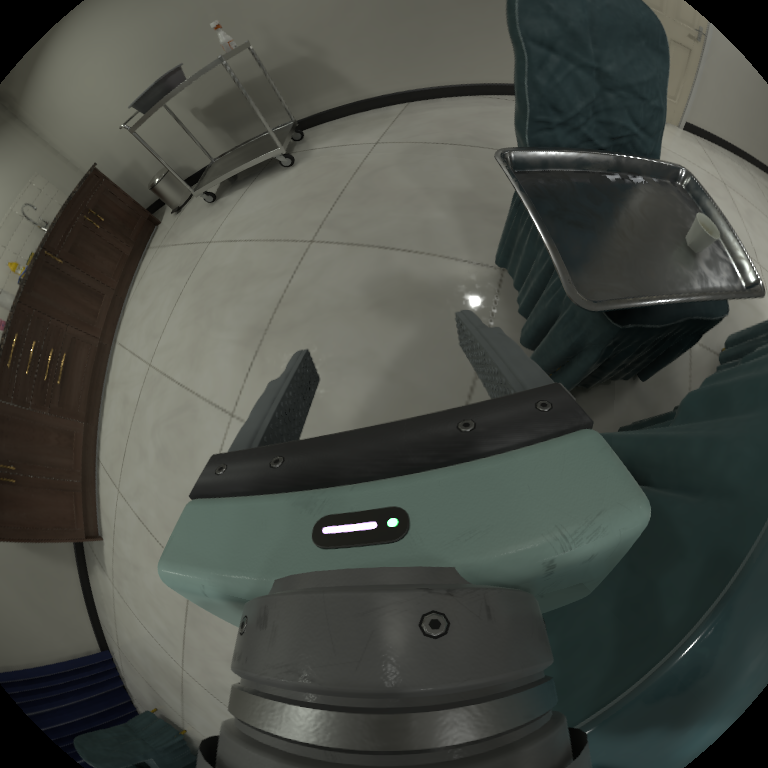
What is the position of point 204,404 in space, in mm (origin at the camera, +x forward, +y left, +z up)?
(1087, 763, -87)

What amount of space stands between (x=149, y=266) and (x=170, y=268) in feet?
1.387

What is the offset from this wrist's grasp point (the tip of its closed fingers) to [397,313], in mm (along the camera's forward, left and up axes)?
(774, -45, 211)

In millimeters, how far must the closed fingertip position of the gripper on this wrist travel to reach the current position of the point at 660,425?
487

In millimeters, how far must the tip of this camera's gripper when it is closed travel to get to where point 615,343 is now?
492

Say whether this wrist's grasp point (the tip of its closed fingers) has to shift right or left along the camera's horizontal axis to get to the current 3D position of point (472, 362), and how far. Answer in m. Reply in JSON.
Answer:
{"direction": "right", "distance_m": 0.048}

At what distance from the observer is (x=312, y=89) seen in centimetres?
122.4

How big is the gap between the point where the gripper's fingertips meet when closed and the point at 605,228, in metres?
0.525

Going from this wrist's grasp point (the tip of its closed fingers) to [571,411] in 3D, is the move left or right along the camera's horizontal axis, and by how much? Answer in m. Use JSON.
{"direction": "right", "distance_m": 0.045}

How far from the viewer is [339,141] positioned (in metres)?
1.368

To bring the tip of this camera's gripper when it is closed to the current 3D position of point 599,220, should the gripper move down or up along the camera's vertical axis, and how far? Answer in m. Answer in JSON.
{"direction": "up", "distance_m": 0.284}

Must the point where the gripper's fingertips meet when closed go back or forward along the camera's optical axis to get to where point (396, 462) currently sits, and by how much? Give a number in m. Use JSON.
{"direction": "back", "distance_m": 0.120}

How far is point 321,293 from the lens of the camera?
106.0 centimetres

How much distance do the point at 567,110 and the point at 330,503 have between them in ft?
2.417

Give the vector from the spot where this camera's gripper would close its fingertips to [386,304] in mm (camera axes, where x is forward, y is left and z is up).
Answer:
(793, -8, 247)

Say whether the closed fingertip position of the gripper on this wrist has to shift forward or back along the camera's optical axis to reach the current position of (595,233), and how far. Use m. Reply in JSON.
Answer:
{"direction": "forward", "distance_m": 0.199}

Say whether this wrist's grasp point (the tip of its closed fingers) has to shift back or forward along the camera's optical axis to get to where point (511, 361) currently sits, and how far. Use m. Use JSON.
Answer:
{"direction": "back", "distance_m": 0.077}

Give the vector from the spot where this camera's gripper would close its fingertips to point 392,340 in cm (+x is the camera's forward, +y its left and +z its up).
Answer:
(75.4, -2.7, 11.6)

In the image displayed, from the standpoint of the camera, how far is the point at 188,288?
1.336m

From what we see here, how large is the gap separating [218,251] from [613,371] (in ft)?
5.971
